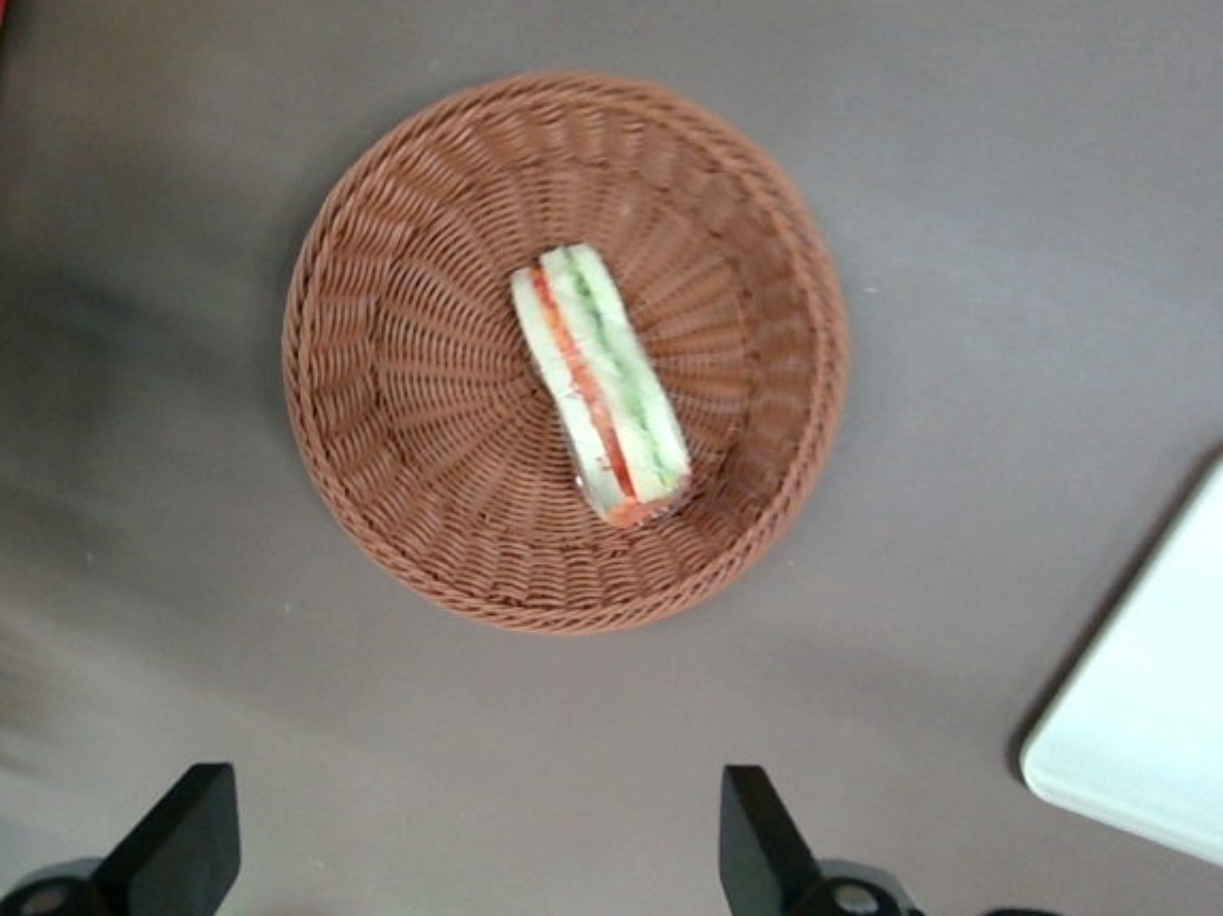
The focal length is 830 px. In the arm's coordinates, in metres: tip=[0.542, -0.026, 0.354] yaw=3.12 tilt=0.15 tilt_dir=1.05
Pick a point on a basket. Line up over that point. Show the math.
Basket: pixel (371, 448)
Where the gripper would land: (564, 431)
Gap right in the picture ≈ -0.112 m
Gap up in the picture ≈ -0.008 m
Picture right, in the arm's axes = (cos(yaw), sin(yaw)) = (cos(3.12), sin(3.12)) = (-1.000, 0.022)
Picture up, in the arm's axes = (-sin(yaw), cos(yaw)) = (-0.022, -1.000)
Move = gap right * picture right + gap up * picture up = -0.112 * (-1.000, 0.022) + (-0.008) * (-0.022, -1.000) = (0.112, 0.006) m
Goal = tip + move = (0.542, -0.026) + (0.112, 0.006) = (0.654, -0.020) m
Distance to move = sqrt(0.112^2 + 0.006^2) = 0.112 m
Lined up to begin with (within 0.02 m)? 0.112 >= 0.02, so no
